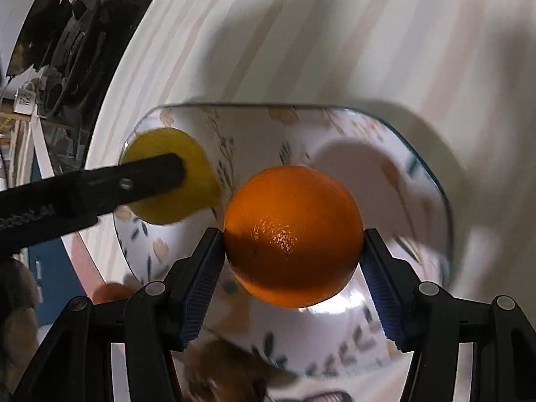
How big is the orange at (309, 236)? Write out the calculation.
Physical size ~ 5.3 cm
Endpoints: (224, 236), (362, 236)
Apparent size = 362 - 224 = 138 px
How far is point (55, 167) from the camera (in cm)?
41.5
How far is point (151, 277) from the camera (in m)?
0.209
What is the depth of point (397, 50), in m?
0.157
